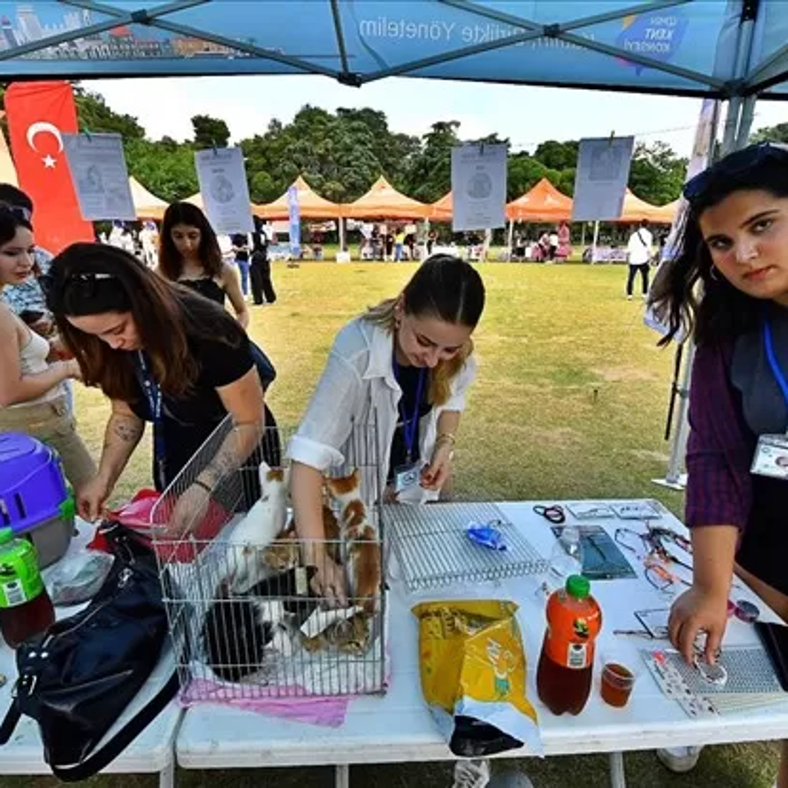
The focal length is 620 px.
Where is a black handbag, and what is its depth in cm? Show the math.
Location: (96, 667)
Edges: (50, 768), (149, 547)
Span in pixels = sqrt((149 - 50)^2 + (768 - 547)^2) = 242 px
Actual span: about 38.3 cm
Distance from the camera = focal length * actual span / span in pixels = 620 * 38.3 / 242 = 98.1 cm
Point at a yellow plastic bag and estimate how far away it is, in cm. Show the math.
Location: (476, 676)
Edges: (453, 600), (499, 750)
Span in pixels = sqrt((499 - 453)^2 + (750 - 600)^2) = 157 px
Actual span: about 25.7 cm
Distance from the camera = focal length * actual span / span in pixels = 620 * 25.7 / 157 = 101.5 cm
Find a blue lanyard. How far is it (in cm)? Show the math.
Location: (153, 410)
Edges: (141, 351), (166, 484)
Span in pixels = sqrt((166 - 141)^2 + (484 - 351)^2) = 135 px
Actual span: about 35.1 cm
Distance from the camera = focal length * actual span / span in pixels = 620 * 35.1 / 135 = 161.2 cm
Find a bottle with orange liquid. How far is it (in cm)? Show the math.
Location: (568, 648)
Edges: (560, 712), (579, 575)
Span in pixels = sqrt((579 - 560)^2 + (712 - 575)^2) = 138 px
Actual span: about 22.0 cm
Distance from the camera = focal length * actual span / span in pixels = 620 * 22.0 / 138 = 98.8 cm
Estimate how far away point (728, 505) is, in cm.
126.8
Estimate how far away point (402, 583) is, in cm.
133.2
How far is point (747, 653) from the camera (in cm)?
115.3
